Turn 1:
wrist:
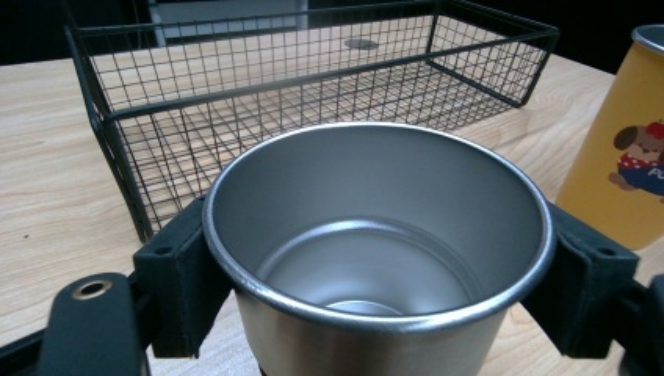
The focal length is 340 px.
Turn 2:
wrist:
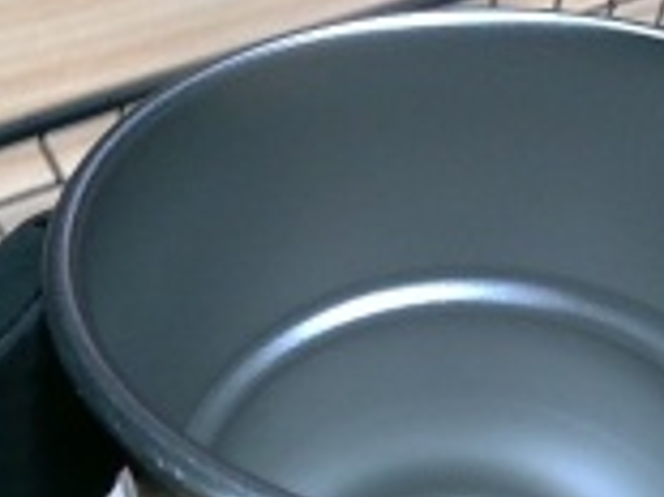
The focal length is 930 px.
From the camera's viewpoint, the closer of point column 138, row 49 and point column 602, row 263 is point column 602, row 263.
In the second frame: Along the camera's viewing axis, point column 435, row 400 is 117 mm out.
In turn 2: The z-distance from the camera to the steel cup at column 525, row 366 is 117 mm.
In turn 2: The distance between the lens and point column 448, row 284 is 119 mm.
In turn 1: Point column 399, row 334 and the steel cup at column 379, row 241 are 69 mm apart.
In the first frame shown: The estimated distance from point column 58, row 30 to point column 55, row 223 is 1640 mm.
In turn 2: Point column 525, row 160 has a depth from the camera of 110 mm.
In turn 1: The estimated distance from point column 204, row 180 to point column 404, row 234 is 167 mm.
